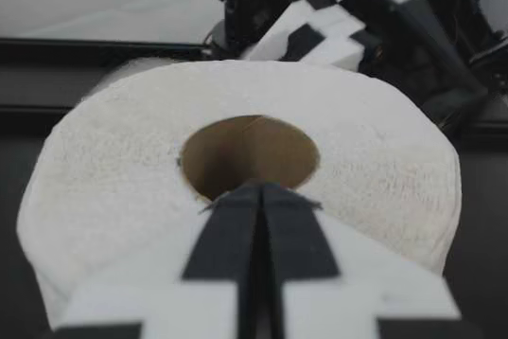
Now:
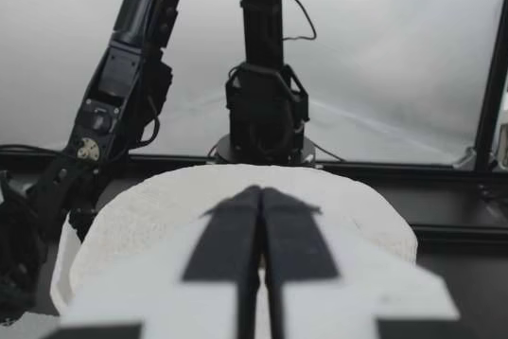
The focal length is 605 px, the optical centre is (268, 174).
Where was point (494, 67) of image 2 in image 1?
out of view
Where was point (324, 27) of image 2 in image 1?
out of view
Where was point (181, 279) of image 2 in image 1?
on the gripper
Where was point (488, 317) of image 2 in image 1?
[501, 217]
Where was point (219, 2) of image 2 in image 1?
out of view
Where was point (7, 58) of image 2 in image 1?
out of view
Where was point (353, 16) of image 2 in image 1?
out of view
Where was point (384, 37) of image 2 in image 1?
out of view
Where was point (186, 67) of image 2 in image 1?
out of view
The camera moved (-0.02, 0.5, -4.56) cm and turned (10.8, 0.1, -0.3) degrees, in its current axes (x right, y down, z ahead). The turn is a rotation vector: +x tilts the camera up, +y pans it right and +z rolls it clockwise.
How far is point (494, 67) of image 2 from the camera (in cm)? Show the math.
Match in image 1: out of view, so can't triangulate
Depth by eye ≈ 79.4 cm
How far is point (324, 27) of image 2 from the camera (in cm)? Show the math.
Match in image 1: out of view, so can't triangulate
Depth by eye ≈ 80.3 cm
